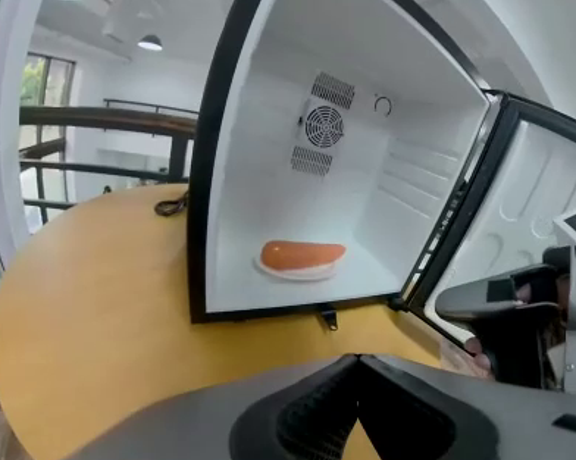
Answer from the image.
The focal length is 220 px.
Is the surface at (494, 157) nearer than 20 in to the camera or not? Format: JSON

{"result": true}

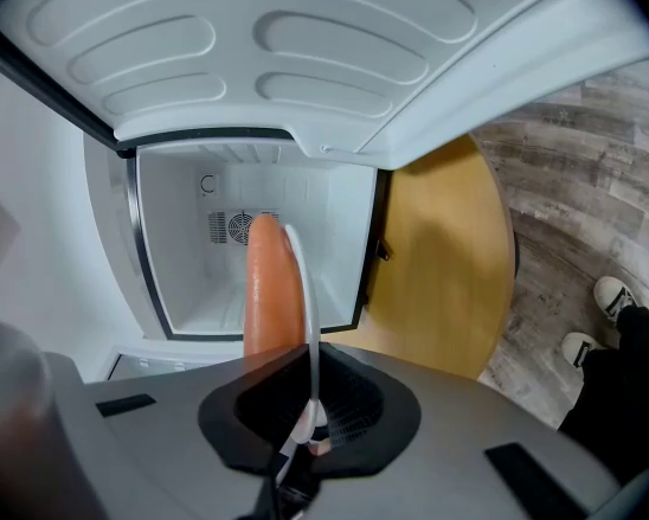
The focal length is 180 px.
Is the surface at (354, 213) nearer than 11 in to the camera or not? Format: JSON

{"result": false}

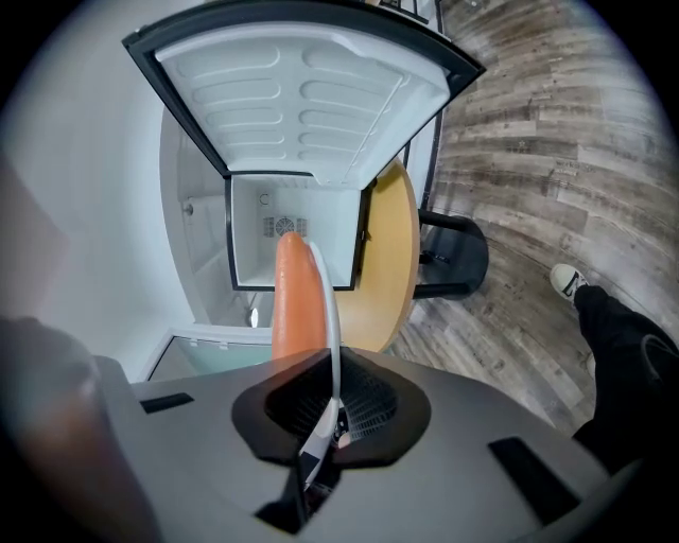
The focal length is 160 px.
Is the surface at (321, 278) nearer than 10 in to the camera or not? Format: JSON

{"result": true}

